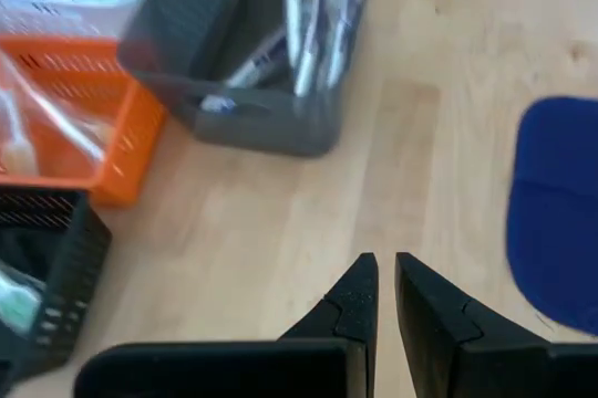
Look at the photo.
Which side of the fingers is the grey bin near <276, 122> on, and how far over? Answer: 5.7 centimeters left
Is the separation between the black bin near <44, 219> and the tool tip below 10 centimeters? Write 1 for yes and 0 for no. Answer: 0
tcp to the grey bin near <276, 122> along the approach axis, how far Answer: ~13.4 centimeters
From the gripper's perspective, how far above or below its aim is the grey bin near <276, 122>? Answer: 2.6 centimeters up
